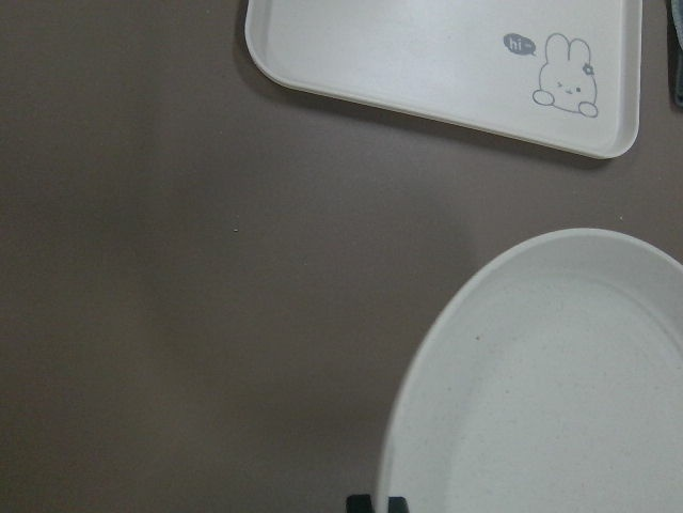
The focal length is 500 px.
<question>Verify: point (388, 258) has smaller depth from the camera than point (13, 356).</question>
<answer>no</answer>
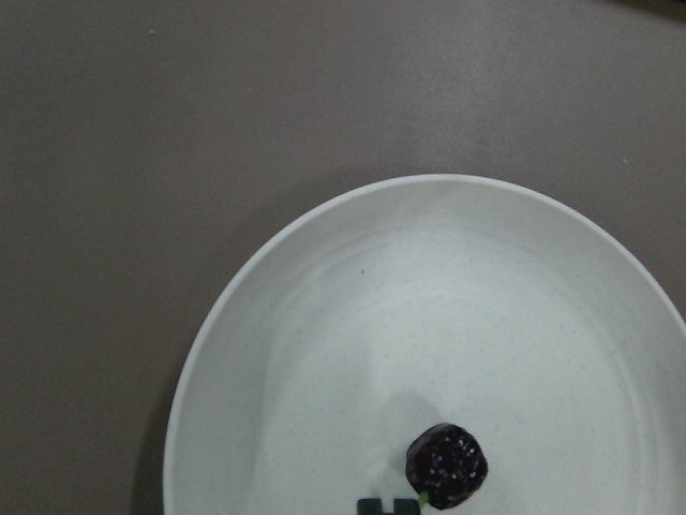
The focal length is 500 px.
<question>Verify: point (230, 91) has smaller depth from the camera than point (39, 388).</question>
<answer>no</answer>
